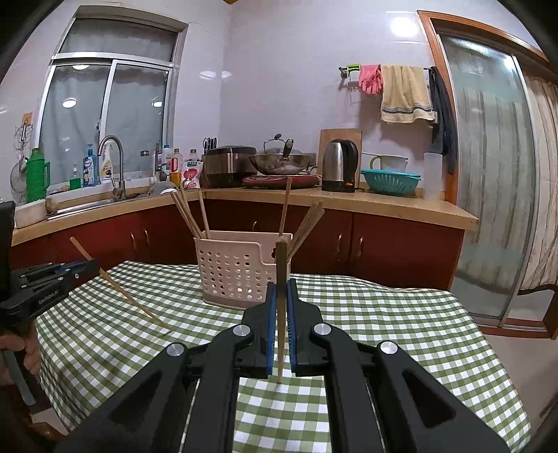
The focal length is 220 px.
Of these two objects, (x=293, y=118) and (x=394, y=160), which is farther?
(x=293, y=118)

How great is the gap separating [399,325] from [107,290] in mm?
692

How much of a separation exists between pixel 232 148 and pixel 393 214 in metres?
0.877

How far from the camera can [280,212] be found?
800mm

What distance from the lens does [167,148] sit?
1293 millimetres

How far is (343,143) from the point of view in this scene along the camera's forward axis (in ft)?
2.659

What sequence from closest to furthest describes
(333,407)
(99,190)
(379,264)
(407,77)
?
(333,407) → (379,264) → (407,77) → (99,190)

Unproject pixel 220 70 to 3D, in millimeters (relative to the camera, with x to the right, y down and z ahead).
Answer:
(-554, -1514, 1481)

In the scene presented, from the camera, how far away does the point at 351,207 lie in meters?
0.636

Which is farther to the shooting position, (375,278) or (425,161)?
(425,161)

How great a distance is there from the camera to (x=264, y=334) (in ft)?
0.262

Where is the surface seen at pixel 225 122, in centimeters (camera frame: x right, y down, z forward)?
(-46.4, -95.0, 158.7)

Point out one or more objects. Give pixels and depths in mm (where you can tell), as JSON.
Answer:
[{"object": "sliding glass door", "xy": [488, 181]}, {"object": "holder", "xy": [237, 270], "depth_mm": 388}]

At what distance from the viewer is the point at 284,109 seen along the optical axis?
1.280m

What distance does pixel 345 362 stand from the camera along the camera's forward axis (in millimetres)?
61

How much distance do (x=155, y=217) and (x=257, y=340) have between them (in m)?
0.906

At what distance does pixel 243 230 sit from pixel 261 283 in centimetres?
56.7

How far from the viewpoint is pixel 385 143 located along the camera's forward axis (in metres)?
0.997
